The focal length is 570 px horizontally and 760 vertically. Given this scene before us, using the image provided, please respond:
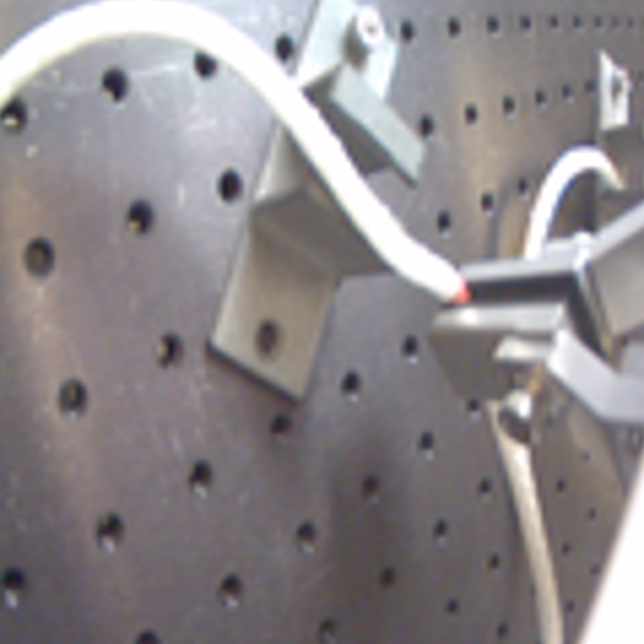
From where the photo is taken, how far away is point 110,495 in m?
0.120

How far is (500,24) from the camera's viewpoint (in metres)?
0.204

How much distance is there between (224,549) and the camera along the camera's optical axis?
136mm

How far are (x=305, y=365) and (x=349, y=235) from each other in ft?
0.104

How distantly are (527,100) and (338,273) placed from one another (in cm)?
11.7

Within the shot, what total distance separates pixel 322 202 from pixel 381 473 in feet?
0.235

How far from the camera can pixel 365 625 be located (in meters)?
0.163

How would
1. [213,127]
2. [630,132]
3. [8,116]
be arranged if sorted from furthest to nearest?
[630,132]
[213,127]
[8,116]

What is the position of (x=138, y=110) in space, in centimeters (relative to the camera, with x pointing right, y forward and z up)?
(-4.3, 12.4, 3.7)

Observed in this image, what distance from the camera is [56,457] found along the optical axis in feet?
0.370

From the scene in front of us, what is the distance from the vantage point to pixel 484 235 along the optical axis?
19.5 centimetres

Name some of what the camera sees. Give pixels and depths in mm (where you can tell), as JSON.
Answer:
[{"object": "fixture", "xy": [316, 230], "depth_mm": 133}, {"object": "cable", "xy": [327, 148]}]

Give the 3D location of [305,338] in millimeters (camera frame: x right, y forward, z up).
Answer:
(-4, 147, -3)

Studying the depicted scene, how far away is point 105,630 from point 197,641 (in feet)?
0.079

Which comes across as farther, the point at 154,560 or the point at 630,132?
the point at 630,132

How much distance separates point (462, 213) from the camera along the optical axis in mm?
188

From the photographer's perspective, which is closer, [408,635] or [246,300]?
[246,300]

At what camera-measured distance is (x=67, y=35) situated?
3.68 inches
